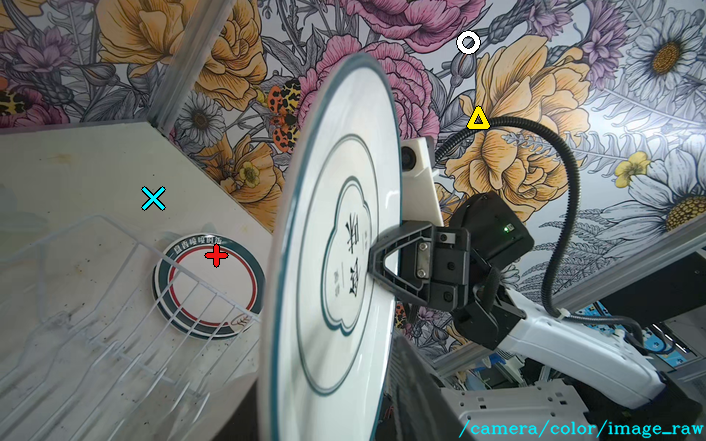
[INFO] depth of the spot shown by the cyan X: 455 mm.
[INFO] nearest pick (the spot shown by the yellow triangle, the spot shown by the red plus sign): The spot shown by the red plus sign.
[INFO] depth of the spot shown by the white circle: 476 mm.
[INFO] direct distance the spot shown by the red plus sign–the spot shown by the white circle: 605 mm.
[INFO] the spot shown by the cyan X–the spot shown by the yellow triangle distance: 655 mm.
